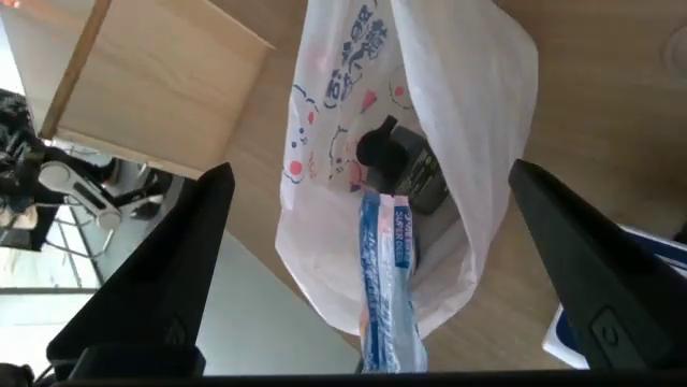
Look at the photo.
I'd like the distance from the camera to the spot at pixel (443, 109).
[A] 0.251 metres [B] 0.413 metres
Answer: [A]
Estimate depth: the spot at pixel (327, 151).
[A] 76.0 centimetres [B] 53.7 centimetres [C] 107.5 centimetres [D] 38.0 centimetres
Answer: [D]
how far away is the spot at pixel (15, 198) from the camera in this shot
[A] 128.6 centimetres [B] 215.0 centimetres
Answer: [A]
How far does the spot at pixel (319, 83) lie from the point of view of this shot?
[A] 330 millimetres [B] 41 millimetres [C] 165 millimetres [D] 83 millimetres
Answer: [A]
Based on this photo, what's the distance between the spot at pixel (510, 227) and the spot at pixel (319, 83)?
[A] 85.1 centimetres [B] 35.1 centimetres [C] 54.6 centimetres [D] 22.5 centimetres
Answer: [D]
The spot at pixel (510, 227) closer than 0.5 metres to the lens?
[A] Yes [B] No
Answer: [A]
